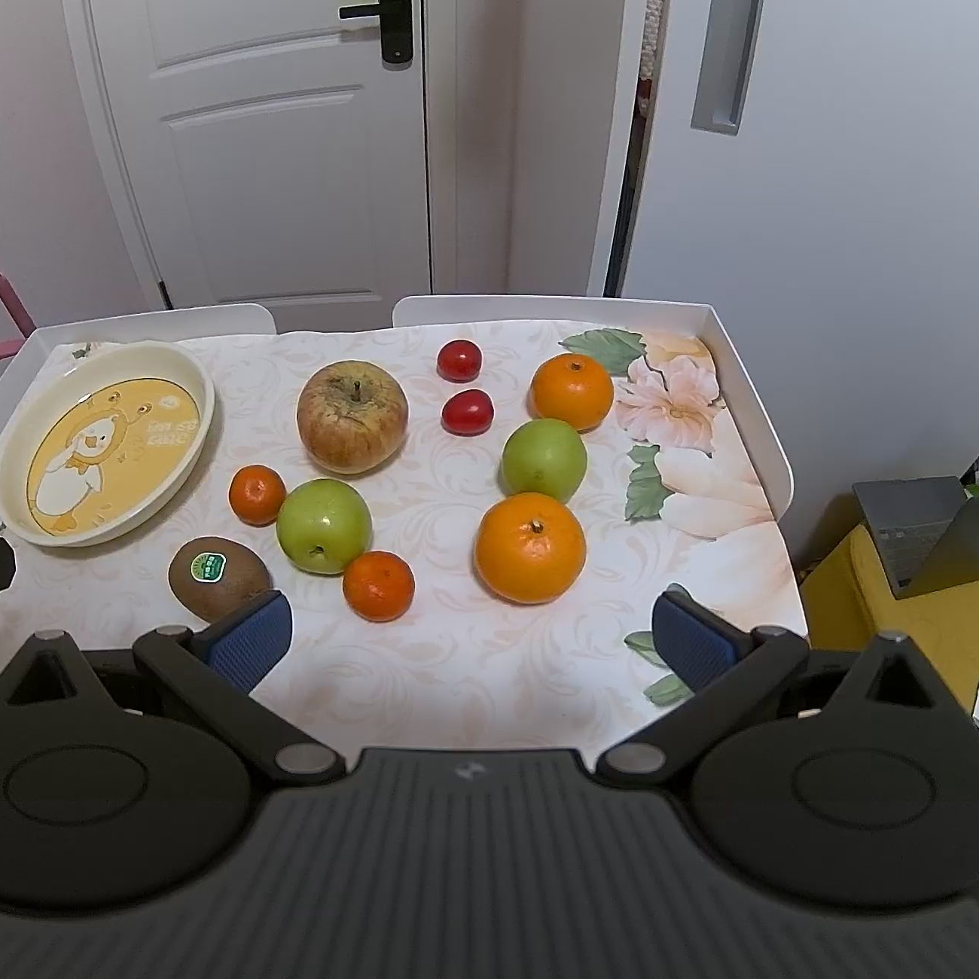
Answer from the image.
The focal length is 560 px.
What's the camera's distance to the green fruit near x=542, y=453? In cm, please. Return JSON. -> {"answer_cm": 32.4}
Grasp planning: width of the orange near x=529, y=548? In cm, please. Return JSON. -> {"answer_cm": 5.8}
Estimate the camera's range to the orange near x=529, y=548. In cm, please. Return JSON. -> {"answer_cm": 28.4}
